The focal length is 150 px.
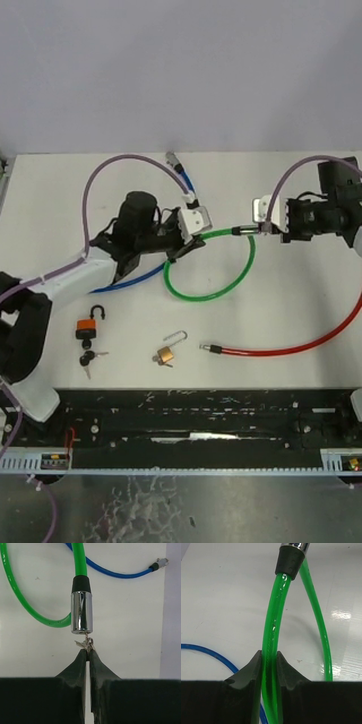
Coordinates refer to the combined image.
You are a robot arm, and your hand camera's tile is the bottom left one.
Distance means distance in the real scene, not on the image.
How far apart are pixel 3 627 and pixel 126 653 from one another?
33.6cm

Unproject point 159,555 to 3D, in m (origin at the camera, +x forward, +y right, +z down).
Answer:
(0.494, 0.231, -0.261)

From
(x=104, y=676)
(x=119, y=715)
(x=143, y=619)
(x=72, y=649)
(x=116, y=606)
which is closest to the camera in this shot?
(x=119, y=715)

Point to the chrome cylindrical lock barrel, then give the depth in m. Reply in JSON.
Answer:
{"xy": [81, 612], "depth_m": 0.142}

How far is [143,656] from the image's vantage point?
498 mm

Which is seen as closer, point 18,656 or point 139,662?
point 18,656

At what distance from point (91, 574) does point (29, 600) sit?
167 mm

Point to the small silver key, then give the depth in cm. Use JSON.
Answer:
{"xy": [87, 644], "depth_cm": 14.2}

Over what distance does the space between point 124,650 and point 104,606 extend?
0.151 meters

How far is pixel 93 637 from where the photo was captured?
1.287 feet

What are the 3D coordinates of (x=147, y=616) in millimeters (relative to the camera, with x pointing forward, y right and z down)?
(490, 188, -55)

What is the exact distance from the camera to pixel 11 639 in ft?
0.971

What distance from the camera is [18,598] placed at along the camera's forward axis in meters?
0.288

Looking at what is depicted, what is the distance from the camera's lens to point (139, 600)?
1.526 ft

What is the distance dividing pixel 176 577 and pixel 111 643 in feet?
1.022

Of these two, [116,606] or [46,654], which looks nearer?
[46,654]

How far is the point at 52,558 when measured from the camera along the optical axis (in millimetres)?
323

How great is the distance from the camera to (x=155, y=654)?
0.530m

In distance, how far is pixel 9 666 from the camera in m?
0.298
